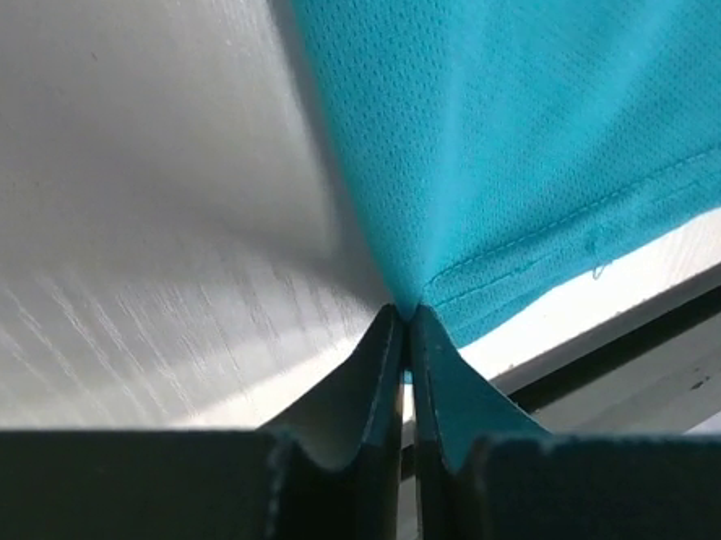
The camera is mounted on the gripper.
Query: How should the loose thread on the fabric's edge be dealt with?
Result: Snip it off rather than pulling it.
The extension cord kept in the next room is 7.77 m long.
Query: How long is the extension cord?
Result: 7.77 m
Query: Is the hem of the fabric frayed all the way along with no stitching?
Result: No, the hem is stitched, with a small loose thread.
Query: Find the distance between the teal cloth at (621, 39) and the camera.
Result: Estimated at 12 centimetres.
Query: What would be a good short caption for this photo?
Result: Gripper pinching the corner of a teal garment
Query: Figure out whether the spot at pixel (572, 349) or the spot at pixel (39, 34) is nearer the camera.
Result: The spot at pixel (39, 34) is nearer the lens.
